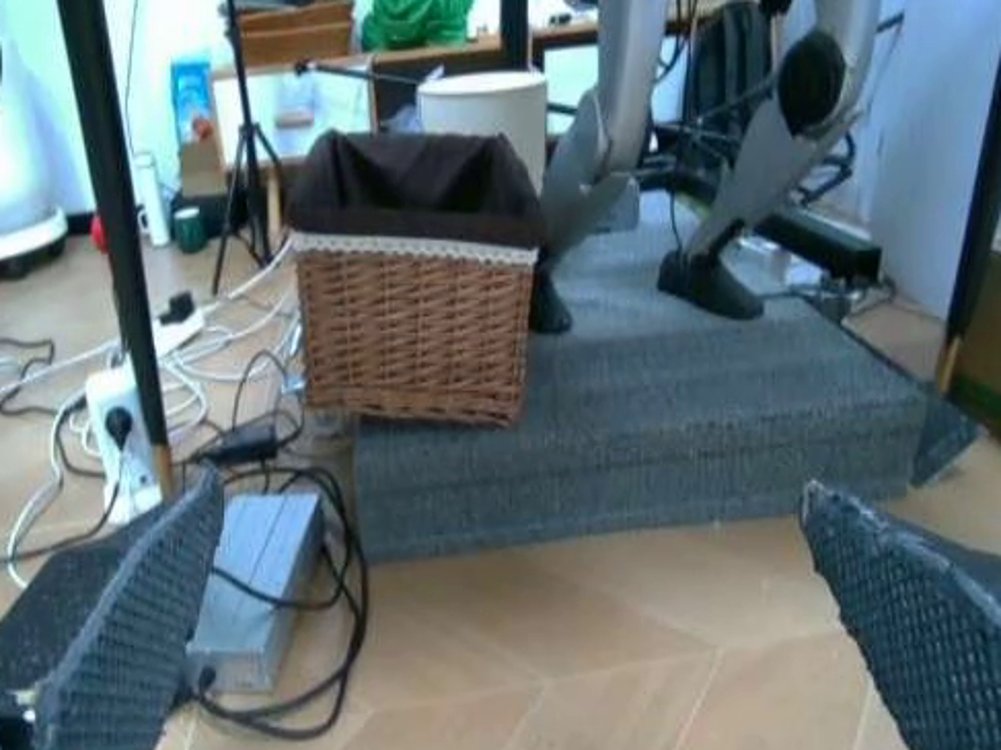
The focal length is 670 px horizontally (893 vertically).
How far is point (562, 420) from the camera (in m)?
0.905
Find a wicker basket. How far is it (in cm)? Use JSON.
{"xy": [416, 296], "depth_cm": 83.2}
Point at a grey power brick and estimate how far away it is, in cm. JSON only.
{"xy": [257, 574], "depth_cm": 81.8}
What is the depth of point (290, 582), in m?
0.814
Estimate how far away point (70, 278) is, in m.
2.003
